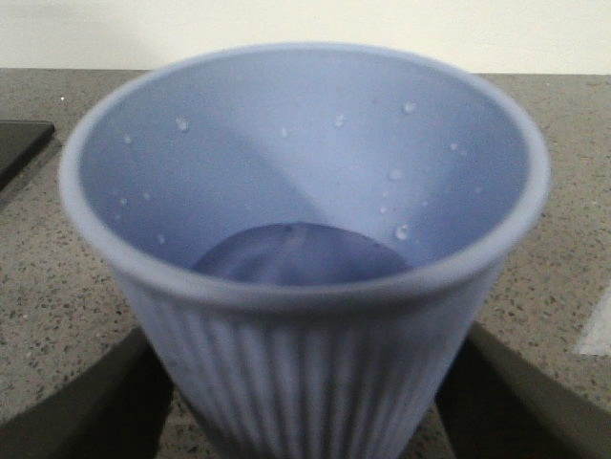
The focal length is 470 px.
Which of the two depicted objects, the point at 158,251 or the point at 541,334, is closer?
the point at 158,251

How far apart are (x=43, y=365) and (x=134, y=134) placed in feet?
0.378

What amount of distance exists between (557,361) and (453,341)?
0.114 metres

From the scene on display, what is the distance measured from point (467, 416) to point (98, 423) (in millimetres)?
71

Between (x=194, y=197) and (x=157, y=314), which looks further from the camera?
(x=194, y=197)

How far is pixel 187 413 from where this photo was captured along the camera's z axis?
15.4 cm

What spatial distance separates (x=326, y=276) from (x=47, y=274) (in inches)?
5.61

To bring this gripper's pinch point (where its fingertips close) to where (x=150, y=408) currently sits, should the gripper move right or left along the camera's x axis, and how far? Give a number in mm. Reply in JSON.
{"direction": "left", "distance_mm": 33}

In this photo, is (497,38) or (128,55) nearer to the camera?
(497,38)

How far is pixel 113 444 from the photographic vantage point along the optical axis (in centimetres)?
8.0

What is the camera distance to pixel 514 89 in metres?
0.344

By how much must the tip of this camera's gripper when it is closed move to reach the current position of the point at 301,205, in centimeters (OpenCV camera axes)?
(-0.3, -3.6, 1.7)

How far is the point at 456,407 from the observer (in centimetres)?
10.3

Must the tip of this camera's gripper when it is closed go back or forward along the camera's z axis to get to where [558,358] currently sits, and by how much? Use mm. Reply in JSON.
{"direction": "forward", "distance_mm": 53}

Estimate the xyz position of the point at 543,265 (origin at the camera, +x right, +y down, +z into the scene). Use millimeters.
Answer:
(103, 20, 207)

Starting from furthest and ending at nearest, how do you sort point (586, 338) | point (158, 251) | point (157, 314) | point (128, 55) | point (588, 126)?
point (128, 55), point (588, 126), point (586, 338), point (158, 251), point (157, 314)

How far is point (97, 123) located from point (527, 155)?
0.079m

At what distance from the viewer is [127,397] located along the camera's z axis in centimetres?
8.6

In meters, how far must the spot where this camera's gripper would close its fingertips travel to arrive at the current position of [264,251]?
0.030

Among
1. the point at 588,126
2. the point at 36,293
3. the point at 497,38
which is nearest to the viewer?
the point at 36,293

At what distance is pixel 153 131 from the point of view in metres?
0.104

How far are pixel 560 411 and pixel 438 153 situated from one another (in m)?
0.058

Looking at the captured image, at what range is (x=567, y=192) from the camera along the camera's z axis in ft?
0.820

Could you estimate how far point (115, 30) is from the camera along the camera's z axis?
14.46 inches

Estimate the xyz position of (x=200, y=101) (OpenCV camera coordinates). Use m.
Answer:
(-0.026, -0.028, 0.111)

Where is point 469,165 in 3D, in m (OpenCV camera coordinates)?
(0.035, -0.012, 0.102)

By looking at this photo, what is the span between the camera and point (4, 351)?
0.571ft
